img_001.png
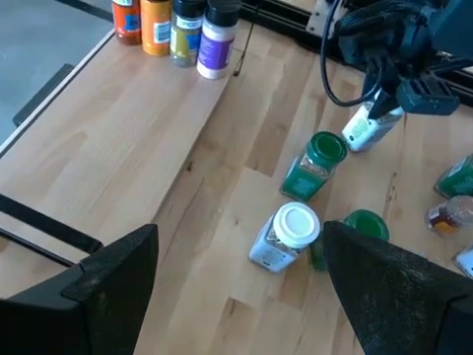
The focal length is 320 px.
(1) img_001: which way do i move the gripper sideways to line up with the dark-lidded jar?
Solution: right
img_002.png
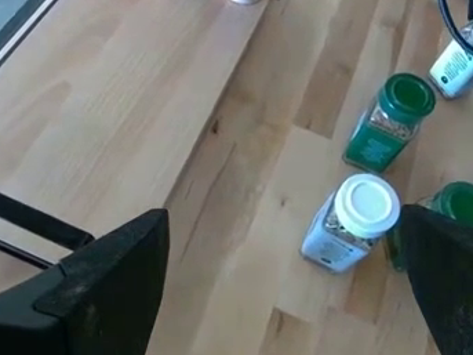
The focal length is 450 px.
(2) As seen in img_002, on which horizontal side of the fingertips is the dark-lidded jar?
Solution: right
